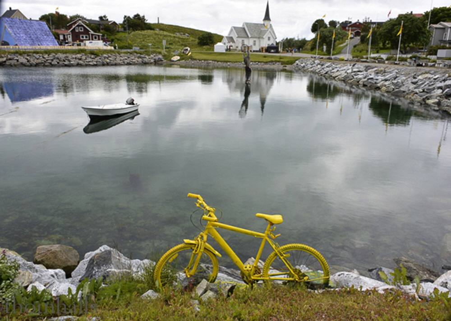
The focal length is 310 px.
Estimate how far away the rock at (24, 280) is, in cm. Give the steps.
Endpoints: (19, 271), (32, 281)
Physical size ≈ 27.7 cm
Apparent size = sqrt((32 - 19)^2 + (281 - 271)^2) = 16 px
Distance from the camera = focal length * physical size / apparent size = 310 * 27.7 / 16 = 536.7 cm
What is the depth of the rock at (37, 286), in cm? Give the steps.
Endpoints: (27, 287), (45, 287)
Physical size ≈ 30.0 cm
Apparent size = 45 - 27 = 18 px
Distance from the camera = focal length * physical size / apparent size = 310 * 30.0 / 18 = 516.7 cm
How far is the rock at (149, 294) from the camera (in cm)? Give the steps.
Endpoints: (140, 296), (159, 296)
Physical size ≈ 28.6 cm
Apparent size = 159 - 140 = 19 px
Distance from the camera = focal length * physical size / apparent size = 310 * 28.6 / 19 = 466.6 cm
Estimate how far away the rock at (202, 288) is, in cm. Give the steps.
Endpoints: (207, 281), (196, 294)
Physical size ≈ 26.3 cm
Apparent size = sqrt((207 - 196)^2 + (294 - 281)^2) = 17 px
Distance from the camera = focal length * physical size / apparent size = 310 * 26.3 / 17 = 479.6 cm
